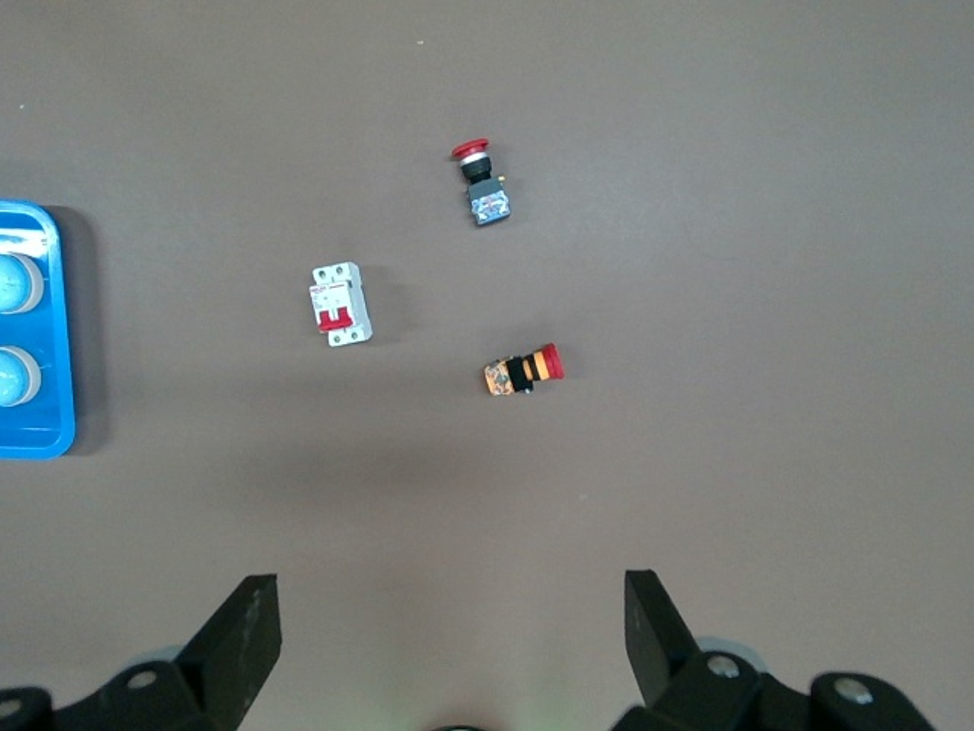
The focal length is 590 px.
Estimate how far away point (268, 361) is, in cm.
62.4
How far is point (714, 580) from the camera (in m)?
0.655
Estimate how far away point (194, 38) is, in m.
0.575
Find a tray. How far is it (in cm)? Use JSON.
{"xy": [38, 434], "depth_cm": 62.8}
